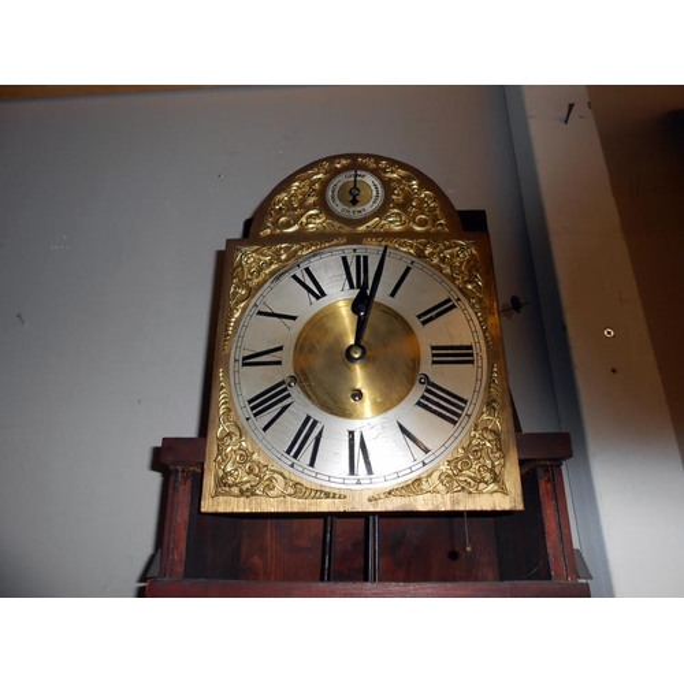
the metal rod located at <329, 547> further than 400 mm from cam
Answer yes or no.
yes
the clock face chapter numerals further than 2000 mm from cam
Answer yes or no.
no
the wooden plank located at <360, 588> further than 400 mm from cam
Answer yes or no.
yes
